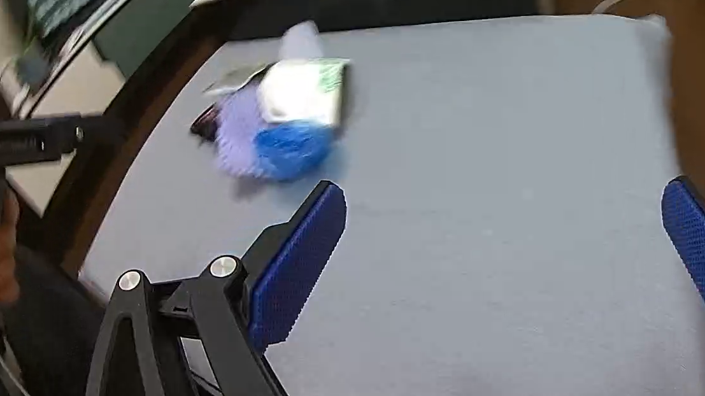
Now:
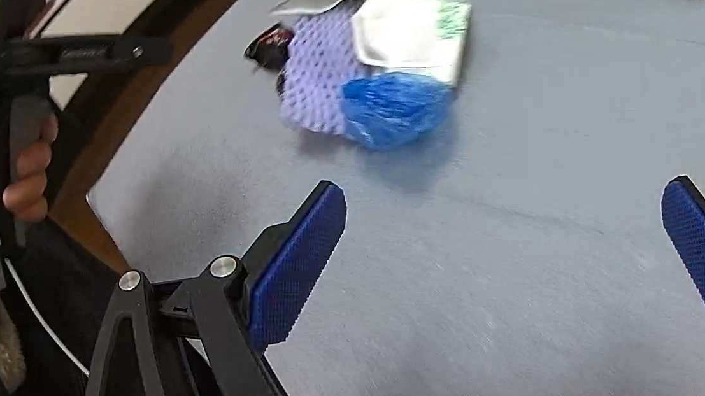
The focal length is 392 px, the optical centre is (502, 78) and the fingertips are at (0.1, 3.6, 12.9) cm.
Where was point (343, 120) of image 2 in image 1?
[261, 163]
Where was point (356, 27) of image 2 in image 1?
[263, 95]
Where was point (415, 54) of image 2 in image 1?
[306, 107]
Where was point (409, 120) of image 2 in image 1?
[300, 153]
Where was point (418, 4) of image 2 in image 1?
[304, 69]
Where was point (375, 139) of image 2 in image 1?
[281, 171]
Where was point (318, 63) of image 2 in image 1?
[241, 127]
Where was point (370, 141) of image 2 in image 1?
[279, 173]
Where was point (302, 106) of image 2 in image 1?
[232, 158]
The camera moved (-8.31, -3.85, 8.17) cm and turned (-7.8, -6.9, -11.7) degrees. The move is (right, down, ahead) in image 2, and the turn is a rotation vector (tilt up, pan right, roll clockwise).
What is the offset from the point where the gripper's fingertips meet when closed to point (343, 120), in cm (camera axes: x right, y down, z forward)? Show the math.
Same point in image 1: (261, 163)
Lens distortion: too large to triangulate
Estimated depth ≈ 27.2 cm
Right of the camera ≈ -11.8 cm
Down from the camera ≈ 3.1 cm
From the fingertips = (right, down, depth) - fingertips = (-11.8, 3.1, 27.2) - (0.1, 3.6, 12.9) = (-11.9, -0.5, 14.3) cm
Would closing now pinch that exact spot? no
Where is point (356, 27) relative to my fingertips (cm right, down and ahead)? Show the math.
Same point in image 1: (263, 95)
Lens distortion: too large to triangulate
Estimated depth ≈ 29.8 cm
Right of the camera ≈ -11.8 cm
Down from the camera ≈ -4.1 cm
From the fingertips = (right, down, depth) - fingertips = (-11.8, -4.1, 29.8) - (0.1, 3.6, 12.9) = (-11.9, -7.7, 16.9) cm
Would closing now pinch that exact spot? no
